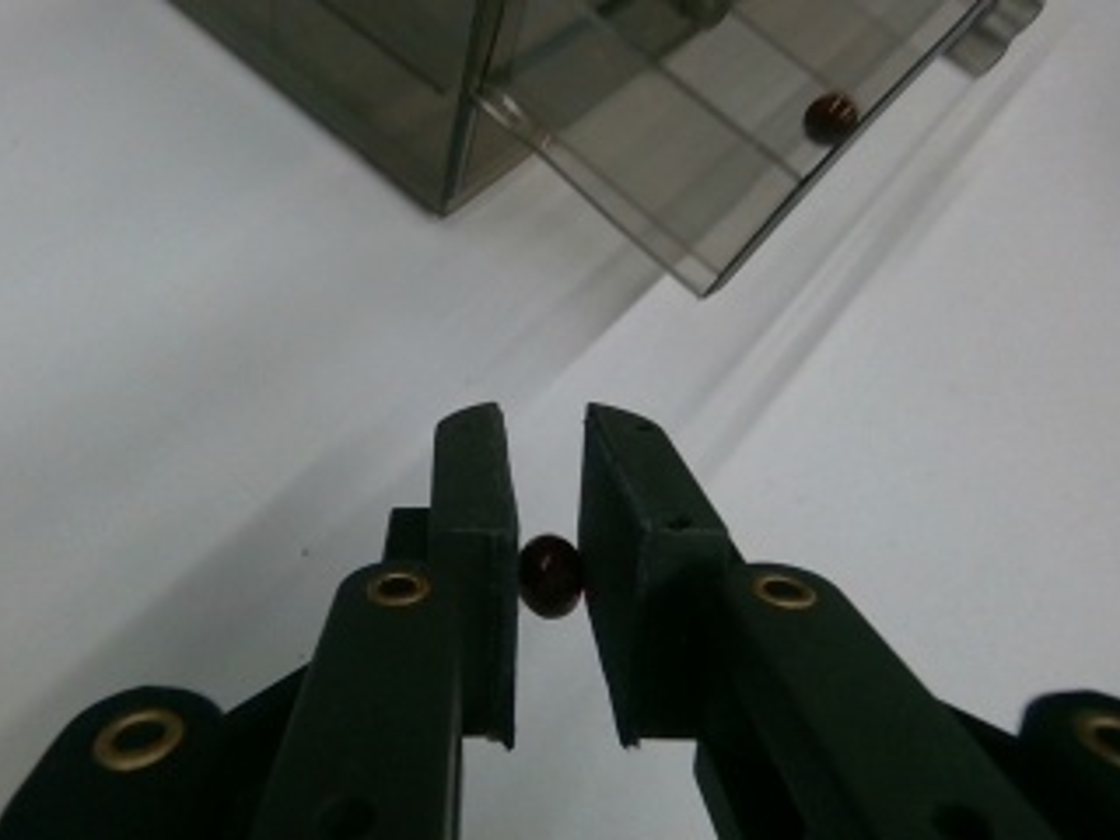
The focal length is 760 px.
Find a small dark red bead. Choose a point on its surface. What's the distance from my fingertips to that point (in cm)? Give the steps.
Where the fingertips would meet: at (541, 470), depth ≈ 11.4 cm
Small dark red bead: at (547, 575), depth ≈ 9.7 cm
Forward = object depth - fingertip depth = 9.7 - 11.4 = -1.7 cm
Right of the fingertips ≈ 0.0 cm
Down from the fingertips ≈ 1.2 cm
Distance = √(forward² + right² + down²) = √((-1.7)² + 0.0² + 1.2²) = 2.1 cm
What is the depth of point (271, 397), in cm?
16.1
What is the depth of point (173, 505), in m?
0.147
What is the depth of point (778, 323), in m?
0.195
